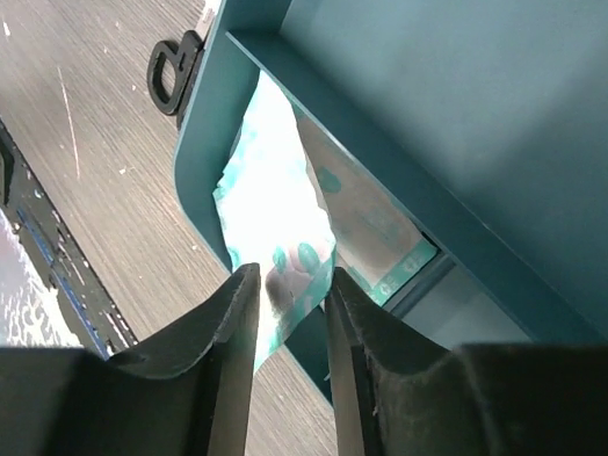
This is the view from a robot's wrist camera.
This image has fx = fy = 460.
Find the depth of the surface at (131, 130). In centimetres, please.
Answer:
Close to 26.3cm.
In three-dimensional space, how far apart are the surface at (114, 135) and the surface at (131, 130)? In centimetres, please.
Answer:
Straight line: 2.3cm.
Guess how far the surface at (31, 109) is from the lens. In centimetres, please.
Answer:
Roughly 36.3cm from the viewpoint.
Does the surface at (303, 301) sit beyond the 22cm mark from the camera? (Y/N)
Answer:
N
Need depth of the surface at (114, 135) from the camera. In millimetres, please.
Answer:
About 279mm from the camera.
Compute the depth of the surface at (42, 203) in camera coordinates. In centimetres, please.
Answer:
Somewhere near 40.1cm.
